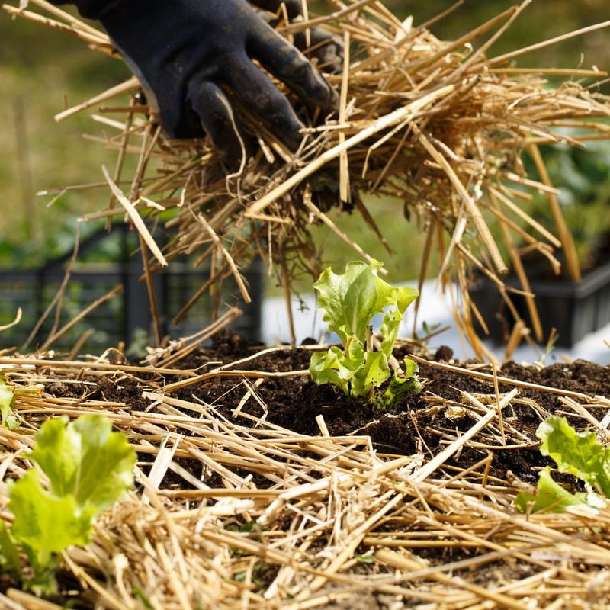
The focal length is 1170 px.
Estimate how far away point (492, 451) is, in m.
0.767
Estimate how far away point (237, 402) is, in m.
0.825
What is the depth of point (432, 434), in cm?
77.4
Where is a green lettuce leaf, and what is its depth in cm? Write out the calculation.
Location: (71, 485)
Opposite edges: (28, 555), (107, 419)
Span in the image = √((107 − 28)² + (555 − 419)²) = 157 px
True span ≈ 8.5 cm
Depth = focal length × true span / span in the image = 1170 × 8.5 / 157 = 63.3 cm
